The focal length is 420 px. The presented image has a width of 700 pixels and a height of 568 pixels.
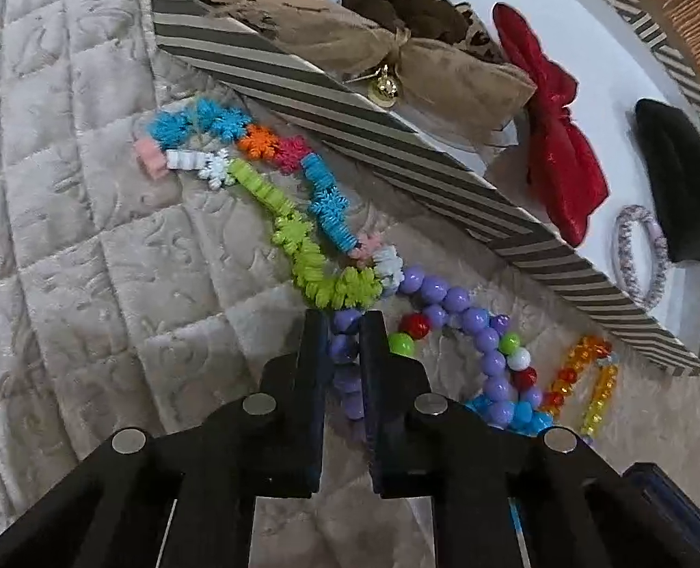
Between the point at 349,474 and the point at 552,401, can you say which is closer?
the point at 349,474

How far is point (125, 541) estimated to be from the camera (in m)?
0.05

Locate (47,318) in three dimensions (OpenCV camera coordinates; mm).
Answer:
(-90, 14, 103)

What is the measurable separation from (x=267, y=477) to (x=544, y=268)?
0.13 m

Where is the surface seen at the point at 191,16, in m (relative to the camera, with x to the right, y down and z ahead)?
(-0.046, -0.076, 0.098)

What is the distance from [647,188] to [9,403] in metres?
0.33

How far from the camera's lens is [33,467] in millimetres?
95

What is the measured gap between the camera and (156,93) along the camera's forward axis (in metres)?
0.12

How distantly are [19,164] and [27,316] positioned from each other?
5.0cm

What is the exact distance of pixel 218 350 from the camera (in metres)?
0.12

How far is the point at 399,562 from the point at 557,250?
128mm

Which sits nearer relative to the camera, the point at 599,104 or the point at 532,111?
the point at 532,111

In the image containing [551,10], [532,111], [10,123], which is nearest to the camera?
[10,123]

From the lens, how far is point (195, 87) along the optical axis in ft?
0.42

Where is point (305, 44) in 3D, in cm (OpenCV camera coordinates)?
(-1.3, -7.2, 11.3)

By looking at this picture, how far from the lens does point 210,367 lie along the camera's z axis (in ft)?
0.40

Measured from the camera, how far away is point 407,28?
0.13 meters

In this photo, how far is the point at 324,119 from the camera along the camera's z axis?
0.12 metres

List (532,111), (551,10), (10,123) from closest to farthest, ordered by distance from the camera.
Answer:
(10,123) → (532,111) → (551,10)

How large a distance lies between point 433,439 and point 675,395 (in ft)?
0.81

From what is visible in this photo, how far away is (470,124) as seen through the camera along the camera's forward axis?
0.509ft

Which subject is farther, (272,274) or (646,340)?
(646,340)

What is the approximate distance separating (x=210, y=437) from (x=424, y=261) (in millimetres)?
101
